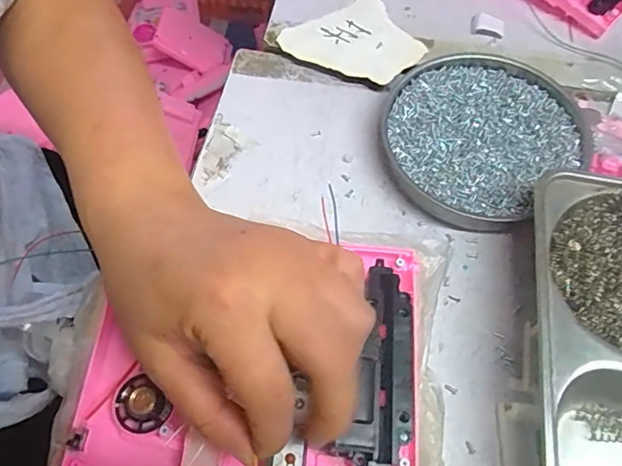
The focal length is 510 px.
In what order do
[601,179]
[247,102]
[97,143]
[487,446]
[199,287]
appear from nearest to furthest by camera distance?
[199,287] → [97,143] → [487,446] → [601,179] → [247,102]

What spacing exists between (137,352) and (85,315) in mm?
81

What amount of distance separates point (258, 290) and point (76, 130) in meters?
0.15

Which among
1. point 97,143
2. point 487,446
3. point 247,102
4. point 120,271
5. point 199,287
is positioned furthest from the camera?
point 247,102

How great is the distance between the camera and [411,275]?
0.927ft

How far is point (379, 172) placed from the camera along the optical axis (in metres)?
0.36

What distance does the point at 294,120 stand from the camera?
379mm

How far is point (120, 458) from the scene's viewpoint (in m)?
0.24

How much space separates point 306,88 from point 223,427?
271mm

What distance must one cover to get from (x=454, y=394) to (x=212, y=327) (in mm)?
169

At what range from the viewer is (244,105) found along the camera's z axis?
1.258 feet

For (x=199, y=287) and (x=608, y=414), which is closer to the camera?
(x=199, y=287)

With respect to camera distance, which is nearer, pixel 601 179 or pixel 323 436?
pixel 323 436

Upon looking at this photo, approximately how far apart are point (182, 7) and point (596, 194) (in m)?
1.11

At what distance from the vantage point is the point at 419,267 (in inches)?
11.27

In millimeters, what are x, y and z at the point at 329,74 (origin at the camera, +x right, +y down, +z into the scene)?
(14, -123, 395)

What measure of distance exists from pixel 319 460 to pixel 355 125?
0.23 meters

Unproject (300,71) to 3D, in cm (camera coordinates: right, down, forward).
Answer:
(-0.8, -12.7, 40.0)

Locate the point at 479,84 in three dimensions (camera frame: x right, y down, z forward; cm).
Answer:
(12.5, -11.0, 37.9)

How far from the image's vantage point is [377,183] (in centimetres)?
35.4

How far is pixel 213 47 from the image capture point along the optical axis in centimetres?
111.4

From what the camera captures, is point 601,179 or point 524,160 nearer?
point 601,179

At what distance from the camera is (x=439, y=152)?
1.170 ft
